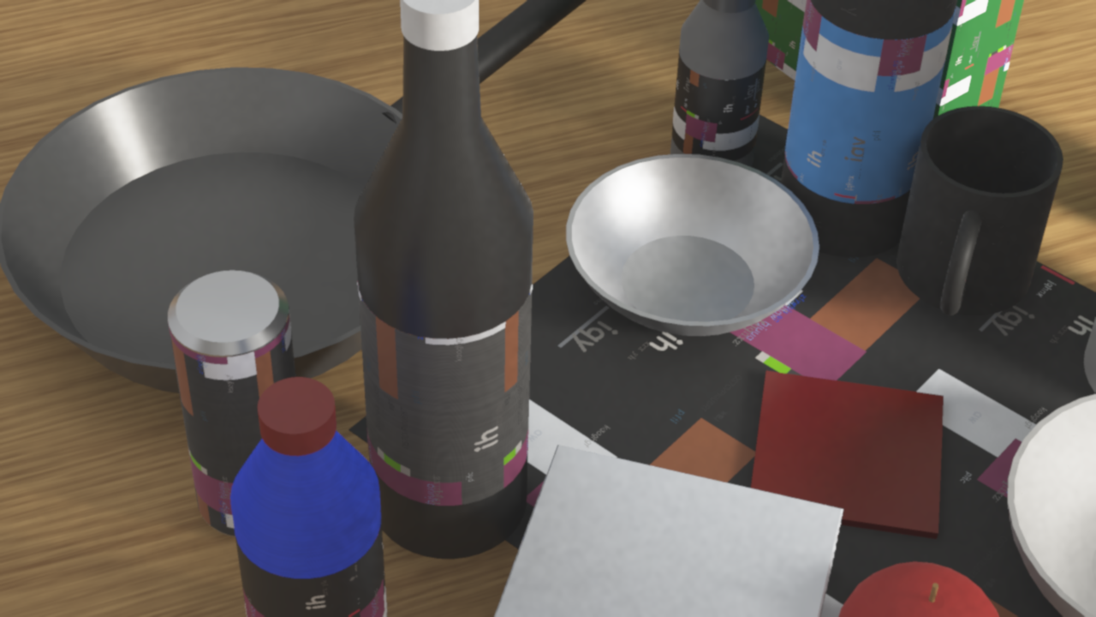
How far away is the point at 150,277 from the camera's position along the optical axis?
3.456 feet

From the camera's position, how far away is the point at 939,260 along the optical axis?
1.03 metres

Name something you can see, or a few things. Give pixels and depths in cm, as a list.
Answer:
- mug [973,228]: 99.0 cm
- bowl [692,243]: 108.1 cm

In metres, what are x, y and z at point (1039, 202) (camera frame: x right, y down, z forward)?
(0.253, -0.055, 1.004)

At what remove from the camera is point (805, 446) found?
97.6 cm

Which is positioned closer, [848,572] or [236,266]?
[848,572]

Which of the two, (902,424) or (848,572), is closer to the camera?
(848,572)

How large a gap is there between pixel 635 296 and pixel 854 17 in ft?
0.63

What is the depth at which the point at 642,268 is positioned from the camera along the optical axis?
41.98 inches

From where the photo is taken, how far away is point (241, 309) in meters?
0.85

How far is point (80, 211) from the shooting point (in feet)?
3.55

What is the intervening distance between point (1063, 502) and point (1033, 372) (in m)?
0.10

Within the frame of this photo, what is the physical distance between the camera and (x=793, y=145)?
106.0cm

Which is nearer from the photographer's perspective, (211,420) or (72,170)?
(211,420)

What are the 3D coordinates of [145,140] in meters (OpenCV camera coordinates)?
(-0.230, -0.096, 1.111)

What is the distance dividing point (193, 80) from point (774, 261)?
347 mm

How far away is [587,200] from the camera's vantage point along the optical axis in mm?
1059

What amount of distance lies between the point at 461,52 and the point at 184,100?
1.337ft
